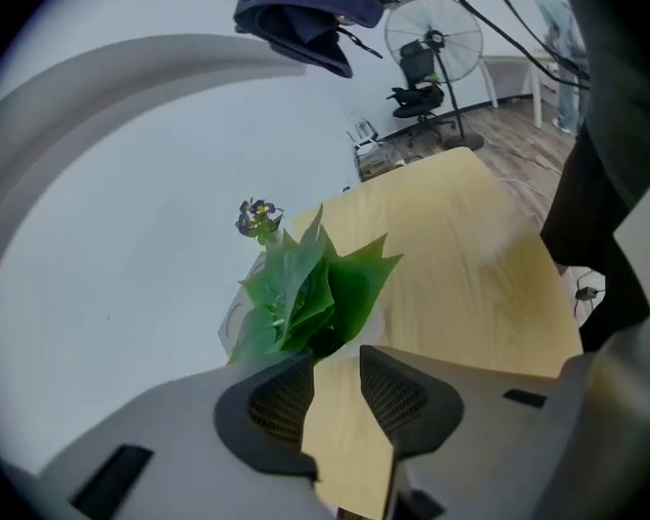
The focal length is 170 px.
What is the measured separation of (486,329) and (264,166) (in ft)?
2.653

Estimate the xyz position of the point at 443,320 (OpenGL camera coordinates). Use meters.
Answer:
(0.143, -0.073, -0.171)

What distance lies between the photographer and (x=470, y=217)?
0.206 metres

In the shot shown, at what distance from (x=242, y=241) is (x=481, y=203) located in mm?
591

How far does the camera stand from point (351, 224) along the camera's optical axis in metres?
0.372

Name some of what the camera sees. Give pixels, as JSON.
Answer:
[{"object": "plant", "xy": [307, 289]}]

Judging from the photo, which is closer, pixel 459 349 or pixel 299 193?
pixel 459 349

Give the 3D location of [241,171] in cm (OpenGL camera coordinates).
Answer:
(-30.0, 31.5, -54.0)

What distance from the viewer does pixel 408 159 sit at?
1594 millimetres

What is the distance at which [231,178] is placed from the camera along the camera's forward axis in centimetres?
50.4

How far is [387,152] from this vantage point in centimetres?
140.9

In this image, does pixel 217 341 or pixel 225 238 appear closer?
pixel 217 341

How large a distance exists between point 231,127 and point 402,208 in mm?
692

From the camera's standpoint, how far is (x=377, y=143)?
1.469 m

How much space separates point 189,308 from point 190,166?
1.308 feet

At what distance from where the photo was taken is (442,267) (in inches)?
8.02

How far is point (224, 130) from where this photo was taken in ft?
1.624
